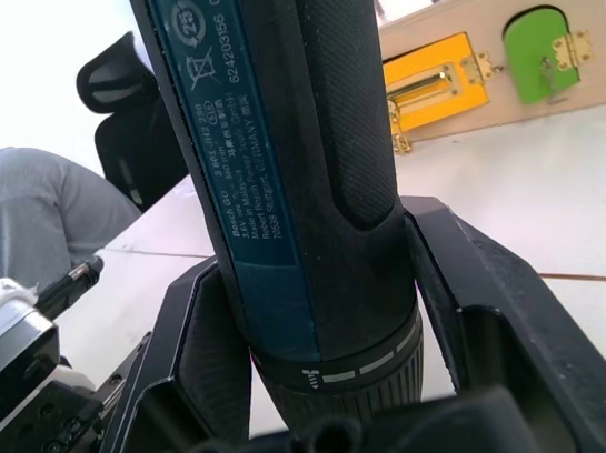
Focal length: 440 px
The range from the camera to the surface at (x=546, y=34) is 30.8 cm.
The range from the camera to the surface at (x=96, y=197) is 91.3 cm.
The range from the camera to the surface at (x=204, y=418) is 6.4 cm.
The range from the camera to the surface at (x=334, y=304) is 7.2 cm.
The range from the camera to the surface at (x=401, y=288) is 7.9 cm.
